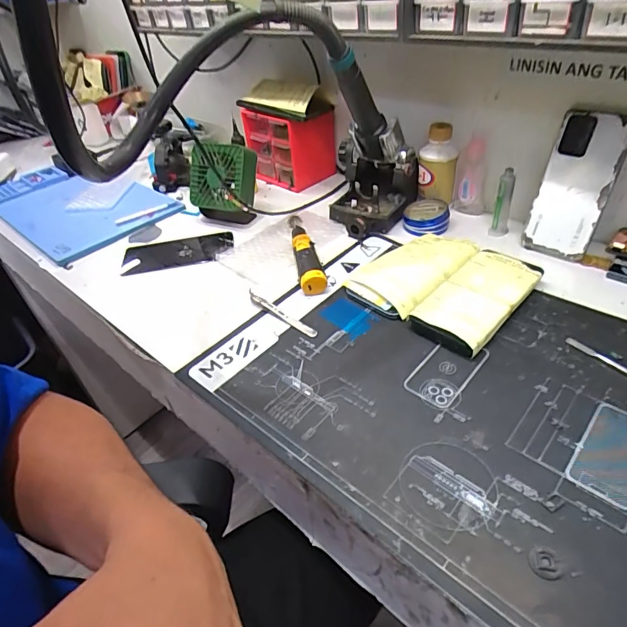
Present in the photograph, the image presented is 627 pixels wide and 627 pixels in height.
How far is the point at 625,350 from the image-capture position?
421 mm

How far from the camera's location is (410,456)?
1.184 feet

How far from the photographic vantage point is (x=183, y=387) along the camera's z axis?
46.1 cm

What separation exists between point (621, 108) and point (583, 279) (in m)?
0.189

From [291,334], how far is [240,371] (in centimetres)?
7.1

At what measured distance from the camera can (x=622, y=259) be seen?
0.499m

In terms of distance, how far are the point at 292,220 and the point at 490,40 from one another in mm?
312

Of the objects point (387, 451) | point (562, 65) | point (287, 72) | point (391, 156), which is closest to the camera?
point (387, 451)

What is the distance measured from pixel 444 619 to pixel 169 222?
0.604 m

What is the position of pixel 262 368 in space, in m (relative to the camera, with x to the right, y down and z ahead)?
(-0.051, 0.055, 0.450)

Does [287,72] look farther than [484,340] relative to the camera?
Yes

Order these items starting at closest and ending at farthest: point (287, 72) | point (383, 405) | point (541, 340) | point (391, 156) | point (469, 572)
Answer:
point (469, 572)
point (383, 405)
point (541, 340)
point (391, 156)
point (287, 72)

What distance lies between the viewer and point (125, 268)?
24.11 inches

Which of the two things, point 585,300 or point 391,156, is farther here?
point 391,156

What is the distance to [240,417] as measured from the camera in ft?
1.332

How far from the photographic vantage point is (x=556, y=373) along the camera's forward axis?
16.28 inches

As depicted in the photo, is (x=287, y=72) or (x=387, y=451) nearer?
(x=387, y=451)

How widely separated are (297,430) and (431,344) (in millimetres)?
164

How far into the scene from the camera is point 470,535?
31.3cm

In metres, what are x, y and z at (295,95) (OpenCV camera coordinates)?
(-0.027, -0.317, 0.650)

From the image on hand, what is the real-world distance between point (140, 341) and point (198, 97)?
573 millimetres

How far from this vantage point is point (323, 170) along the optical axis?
2.524 feet

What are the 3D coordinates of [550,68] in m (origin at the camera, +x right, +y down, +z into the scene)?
(0.268, -0.277, 0.504)
